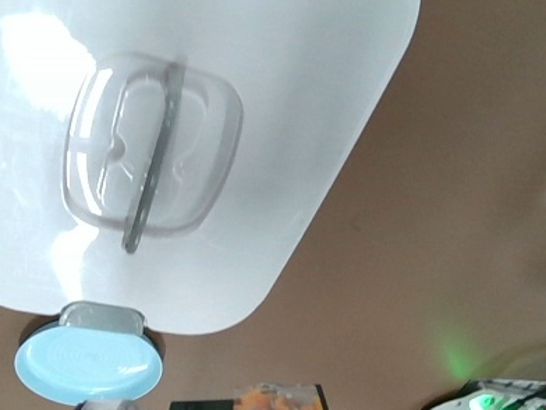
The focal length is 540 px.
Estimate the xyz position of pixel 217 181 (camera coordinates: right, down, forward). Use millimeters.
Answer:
(-35, -14, 343)

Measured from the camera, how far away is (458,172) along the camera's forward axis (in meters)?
0.571

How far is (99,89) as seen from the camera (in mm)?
293

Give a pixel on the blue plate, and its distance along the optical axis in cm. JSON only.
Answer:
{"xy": [91, 360], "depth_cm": 68.4}

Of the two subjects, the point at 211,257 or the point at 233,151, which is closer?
the point at 233,151

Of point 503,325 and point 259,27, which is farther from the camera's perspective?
point 503,325

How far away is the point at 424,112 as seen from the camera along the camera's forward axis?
1.710 ft

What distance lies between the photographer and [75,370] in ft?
2.275

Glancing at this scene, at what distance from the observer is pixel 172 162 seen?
0.329 m

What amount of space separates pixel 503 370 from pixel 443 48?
577 millimetres

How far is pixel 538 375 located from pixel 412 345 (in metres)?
0.265

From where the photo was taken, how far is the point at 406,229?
0.613 m

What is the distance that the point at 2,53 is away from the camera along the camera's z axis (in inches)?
10.71

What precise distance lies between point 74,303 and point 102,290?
26 mm

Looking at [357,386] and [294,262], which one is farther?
[357,386]

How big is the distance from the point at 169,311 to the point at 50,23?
0.753ft

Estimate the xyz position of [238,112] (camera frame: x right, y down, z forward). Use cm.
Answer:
(-2.0, -5.3, 31.3)

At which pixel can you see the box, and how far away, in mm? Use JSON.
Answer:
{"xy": [167, 113], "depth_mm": 306}

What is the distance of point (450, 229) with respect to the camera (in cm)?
62.2
